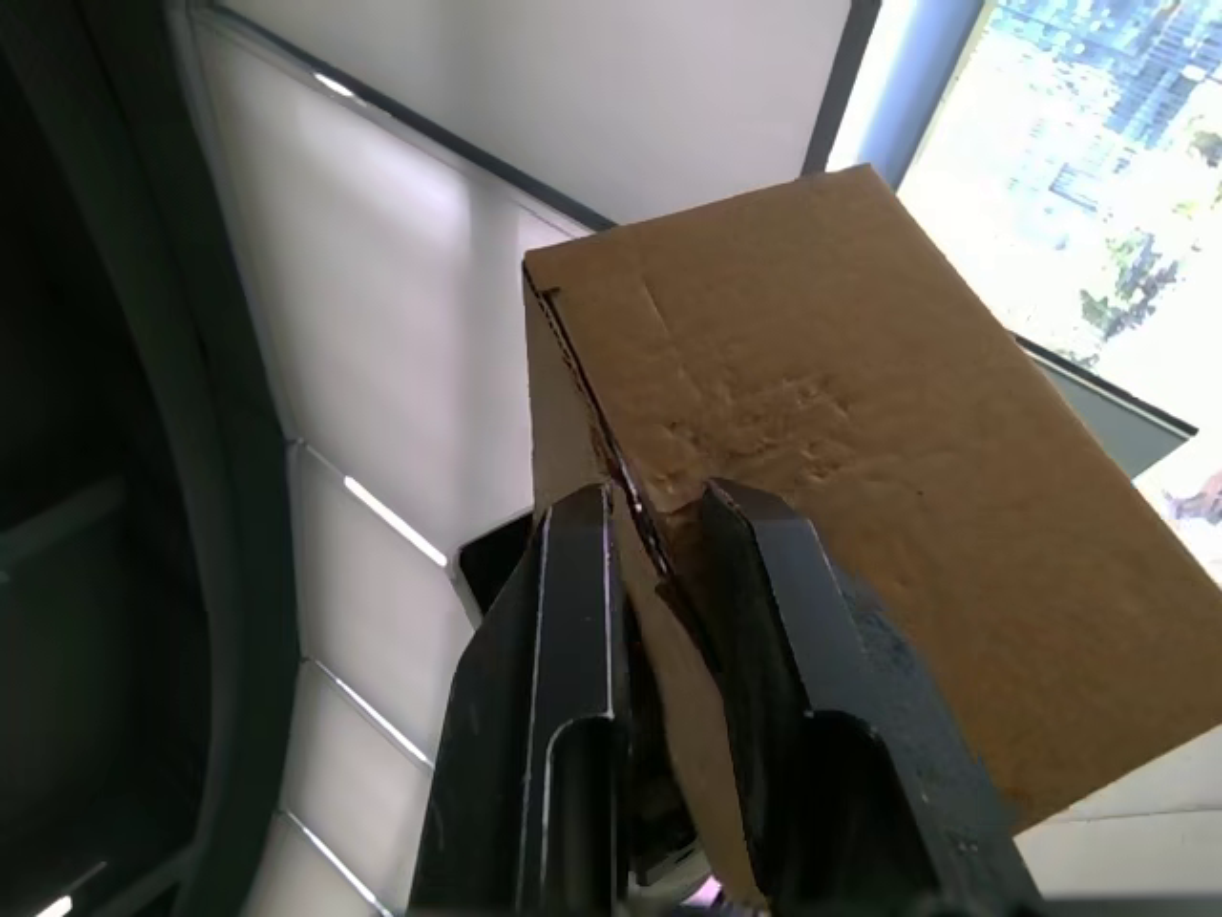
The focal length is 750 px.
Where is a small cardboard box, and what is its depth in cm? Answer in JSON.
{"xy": [783, 342], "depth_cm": 12.1}
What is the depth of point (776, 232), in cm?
13.1
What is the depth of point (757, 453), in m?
0.111
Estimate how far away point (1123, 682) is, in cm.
9.8
